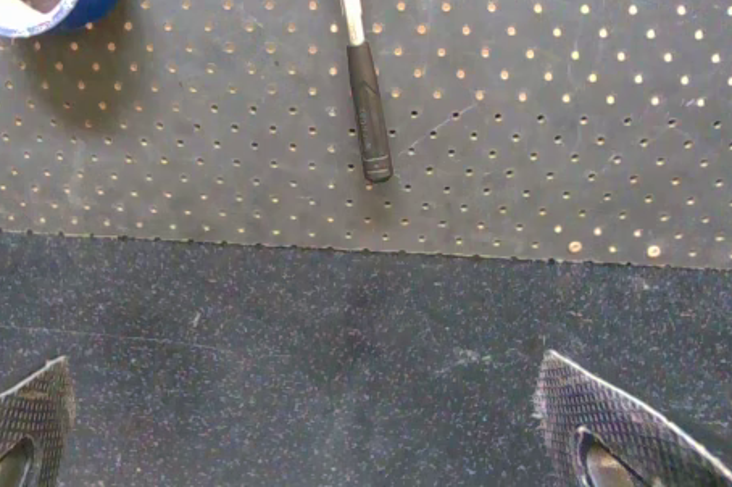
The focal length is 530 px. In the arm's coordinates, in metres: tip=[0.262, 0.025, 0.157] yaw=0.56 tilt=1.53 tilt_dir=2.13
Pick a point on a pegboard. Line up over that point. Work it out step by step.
Pegboard: at (595, 36)
Going straight down, the gripper lands: below the image
Error right in the image ≈ 0.161 m
Error up in the image ≈ 0.239 m
Image right, in the arm's axes = (cos(yaw), sin(yaw)) = (cos(0.56), sin(0.56)) = (0.847, 0.531)
Image up, in the arm's axes = (-sin(yaw), cos(yaw)) = (-0.531, 0.847)
Move = error right · image right + error up · image up = 0.161 · (0.847, 0.531) + 0.239 · (-0.531, 0.847) = (0.009, 0.288) m
New position = tip + move = (0.262, 0.025) + (0.009, 0.288) = (0.271, 0.313) m
Length of the move = √(0.009² + 0.288²) = 0.288 m
Lined up already (within 0.02 m)? 0.288 ≥ 0.02, so no
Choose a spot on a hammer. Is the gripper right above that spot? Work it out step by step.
Hammer: at (378, 163)
Going straight down, the gripper lands: below the image
Error right in the image ≈ 0.039 m
Error up in the image ≈ 0.221 m
Image right, in the arm's axes = (cos(yaw), sin(yaw)) = (cos(0.56), sin(0.56)) = (0.847, 0.531)
Image up, in the arm's axes = (-sin(yaw), cos(yaw)) = (-0.531, 0.847)
Move = error right · image right + error up · image up = 0.039 · (0.847, 0.531) + 0.221 · (-0.531, 0.847) = (-0.084, 0.208) m
New position = tip + move = (0.262, 0.025) + (-0.084, 0.208) = (0.178, 0.233) m
Length of the move = √((-0.084)² + 0.208²) = 0.224 m
Lined up (within 0.02 m)? 0.224 ≥ 0.02, so no
